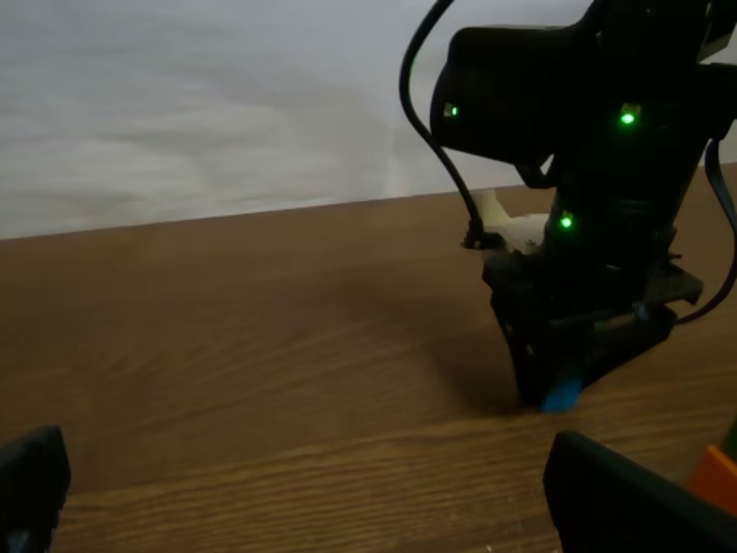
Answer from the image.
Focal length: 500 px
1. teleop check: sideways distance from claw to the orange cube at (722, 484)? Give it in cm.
Right 18.8 cm.
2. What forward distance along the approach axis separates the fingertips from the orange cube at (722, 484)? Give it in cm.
Approx. 10.2 cm.
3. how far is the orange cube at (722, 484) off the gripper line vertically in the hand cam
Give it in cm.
Down 11.2 cm.
